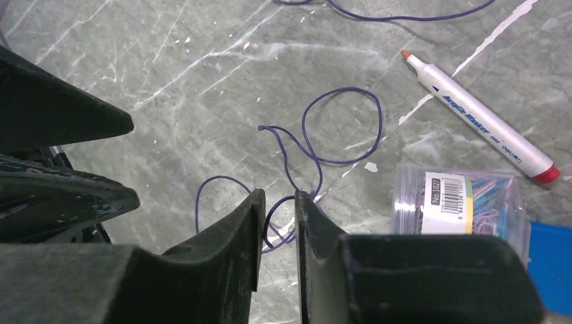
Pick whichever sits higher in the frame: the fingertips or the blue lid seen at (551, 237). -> The fingertips.
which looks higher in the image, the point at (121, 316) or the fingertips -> The fingertips.
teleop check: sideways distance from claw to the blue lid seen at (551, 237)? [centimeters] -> Right by 13.7 centimeters.
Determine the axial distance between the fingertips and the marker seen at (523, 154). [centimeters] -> 2.3 centimeters.
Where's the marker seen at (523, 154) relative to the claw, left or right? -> Right.
